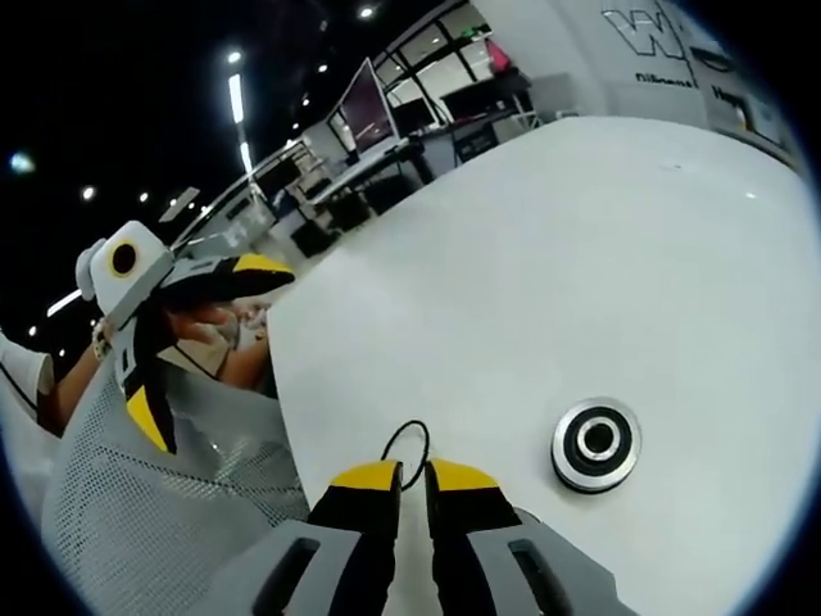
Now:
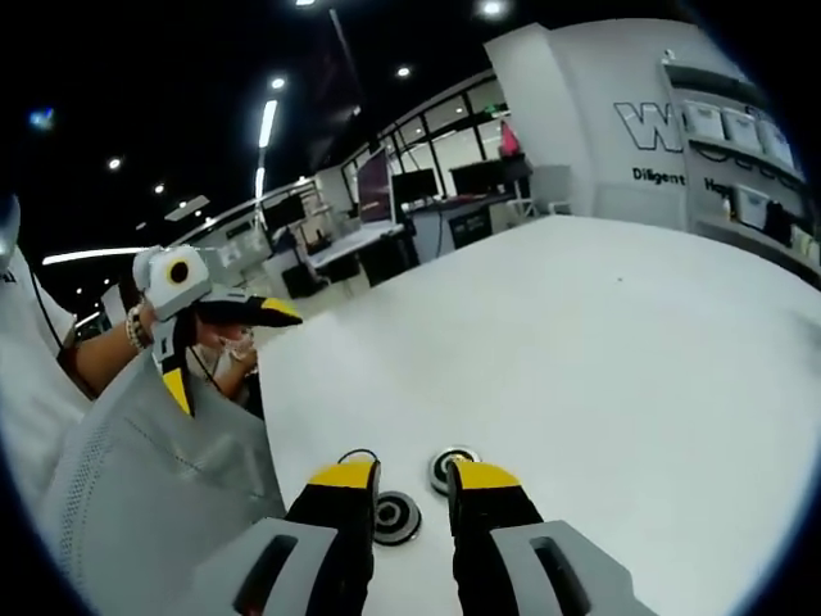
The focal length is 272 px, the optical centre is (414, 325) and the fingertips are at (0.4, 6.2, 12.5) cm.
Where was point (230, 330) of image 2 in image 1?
[204, 313]
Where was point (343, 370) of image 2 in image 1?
[366, 311]
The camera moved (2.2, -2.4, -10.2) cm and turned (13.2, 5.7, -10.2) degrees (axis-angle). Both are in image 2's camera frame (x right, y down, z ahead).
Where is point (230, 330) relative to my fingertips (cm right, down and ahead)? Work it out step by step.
Same point in image 1: (204, 313)
Lens distortion: too large to triangulate
Depth by eye ≈ 26.4 cm
Right of the camera ≈ -21.4 cm
Down from the camera ≈ 0.6 cm
Offset = (right, down, depth) - fingertips = (-21.4, 0.6, 26.4) - (0.4, 6.2, 12.5) = (-21.8, -5.6, 13.9) cm
Would closing now pinch that exact spot? no
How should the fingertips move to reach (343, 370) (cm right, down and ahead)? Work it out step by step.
Same point in image 1: (366, 311)
Lens distortion: small
With the camera's turn undone = (366, 311) rotated by (-13.2, -5.7, 10.2) degrees = (335, 363)
Shift in x = 335 - 343 = -8 px, too small to triangulate
Depth by eye ≈ 37.2 cm
Right of the camera ≈ -10.0 cm
Down from the camera ≈ 6.3 cm
Offset = (right, down, depth) - fingertips = (-10.0, 6.3, 37.2) - (0.4, 6.2, 12.5) = (-10.4, 0.1, 24.7) cm
Would closing now pinch that exact spot? no
